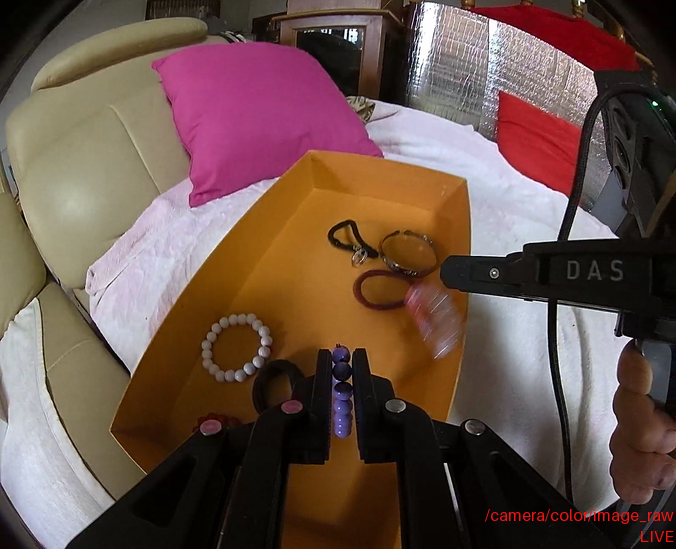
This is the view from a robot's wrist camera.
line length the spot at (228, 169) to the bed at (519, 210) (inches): 20.1
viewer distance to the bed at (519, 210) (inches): 15.1
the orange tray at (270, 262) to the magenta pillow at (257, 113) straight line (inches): 10.3
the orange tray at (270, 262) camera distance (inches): 10.3
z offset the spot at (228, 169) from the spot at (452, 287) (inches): 7.9
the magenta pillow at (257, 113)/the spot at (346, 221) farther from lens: magenta pillow at (257, 113)
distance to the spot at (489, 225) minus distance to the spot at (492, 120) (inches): -16.6
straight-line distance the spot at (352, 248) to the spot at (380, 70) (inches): 34.3
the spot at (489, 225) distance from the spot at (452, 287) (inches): 10.6
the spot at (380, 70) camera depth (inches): 26.6
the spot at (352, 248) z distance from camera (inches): 10.2
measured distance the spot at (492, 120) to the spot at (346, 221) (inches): 39.3
